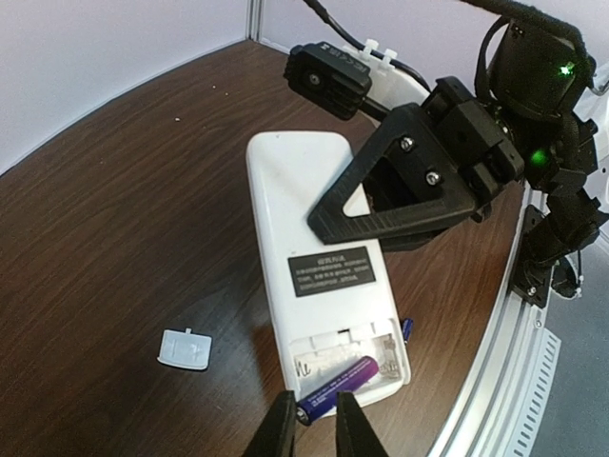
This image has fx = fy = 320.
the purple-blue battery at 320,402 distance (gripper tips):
2 cm
